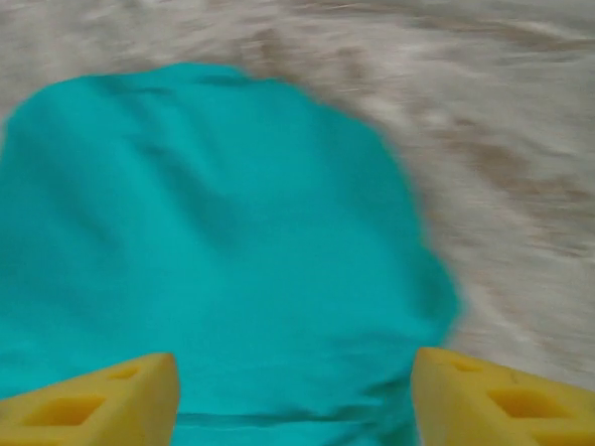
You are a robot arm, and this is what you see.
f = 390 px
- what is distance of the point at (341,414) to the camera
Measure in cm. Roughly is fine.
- 21 cm
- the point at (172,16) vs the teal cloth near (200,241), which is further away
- the point at (172,16)
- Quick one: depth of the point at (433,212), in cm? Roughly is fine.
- 25 cm
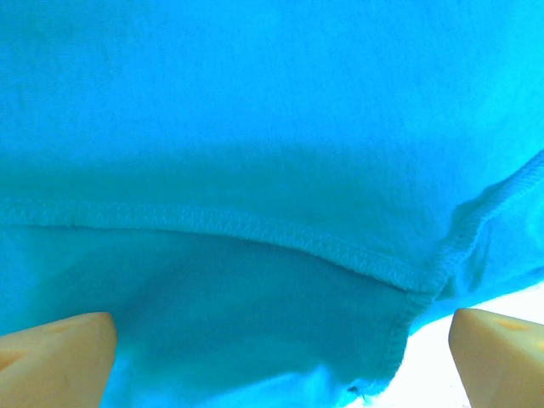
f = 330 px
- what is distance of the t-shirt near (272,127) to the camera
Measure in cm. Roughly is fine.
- 10 cm
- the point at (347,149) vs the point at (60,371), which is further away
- the point at (347,149)
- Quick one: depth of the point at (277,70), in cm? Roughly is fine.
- 10 cm
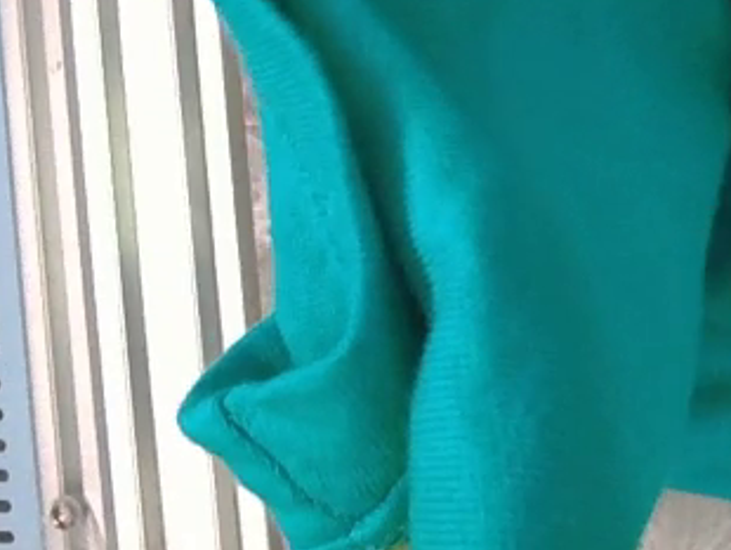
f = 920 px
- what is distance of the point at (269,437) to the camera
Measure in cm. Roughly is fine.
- 8 cm
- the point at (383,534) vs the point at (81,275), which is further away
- the point at (81,275)
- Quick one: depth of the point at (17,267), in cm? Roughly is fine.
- 34 cm
